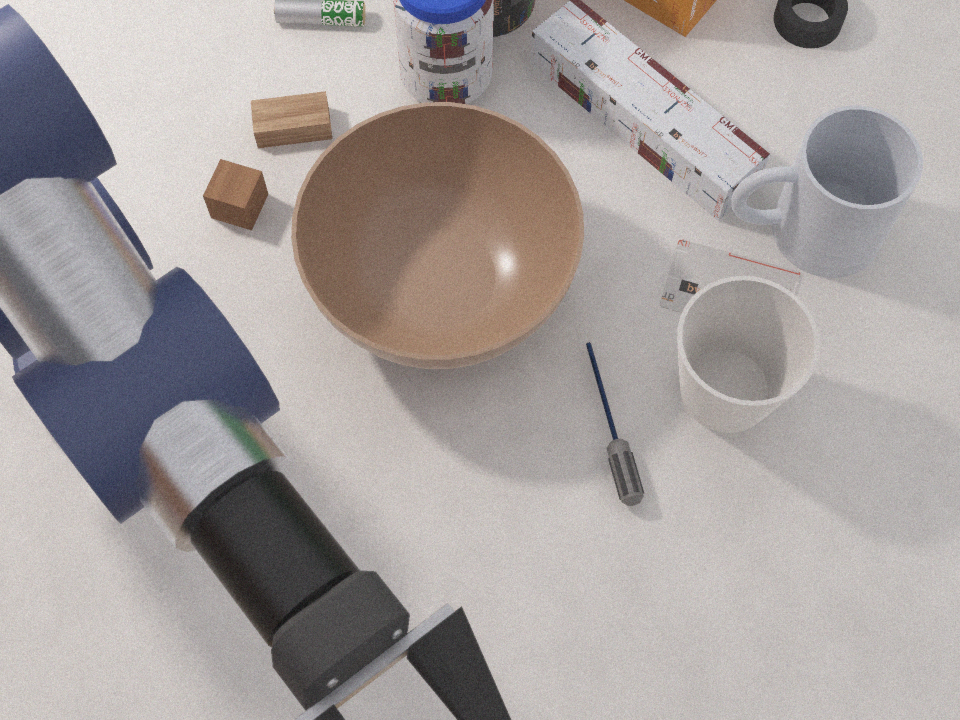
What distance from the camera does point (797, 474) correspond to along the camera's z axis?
33.95 inches

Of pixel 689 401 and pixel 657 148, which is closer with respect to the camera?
pixel 689 401

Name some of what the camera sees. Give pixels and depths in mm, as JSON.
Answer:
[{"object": "block", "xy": [291, 119], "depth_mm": 944}, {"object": "screwdriver", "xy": [619, 451], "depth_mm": 853}]

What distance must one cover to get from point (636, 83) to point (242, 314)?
0.313 m

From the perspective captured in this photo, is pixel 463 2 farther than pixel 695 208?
No

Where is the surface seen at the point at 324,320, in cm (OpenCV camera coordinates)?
(-10.4, -2.6, 90.6)

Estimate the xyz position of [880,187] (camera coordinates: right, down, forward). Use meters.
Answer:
(0.270, -0.116, 0.912)

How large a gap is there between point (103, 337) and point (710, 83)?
542 mm

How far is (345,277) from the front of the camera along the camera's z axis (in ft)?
2.945

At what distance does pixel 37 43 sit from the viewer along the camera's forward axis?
1.879ft

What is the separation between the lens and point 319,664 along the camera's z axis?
56.0 cm

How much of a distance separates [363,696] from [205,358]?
29.1 centimetres

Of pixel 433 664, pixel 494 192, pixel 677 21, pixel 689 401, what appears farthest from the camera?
pixel 677 21

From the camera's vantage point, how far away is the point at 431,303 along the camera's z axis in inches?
35.67

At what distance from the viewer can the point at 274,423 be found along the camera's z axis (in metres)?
0.876

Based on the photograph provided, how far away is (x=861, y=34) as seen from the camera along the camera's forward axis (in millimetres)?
997

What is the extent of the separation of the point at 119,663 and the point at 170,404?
282 millimetres

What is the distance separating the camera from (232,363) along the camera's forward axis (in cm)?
60.8
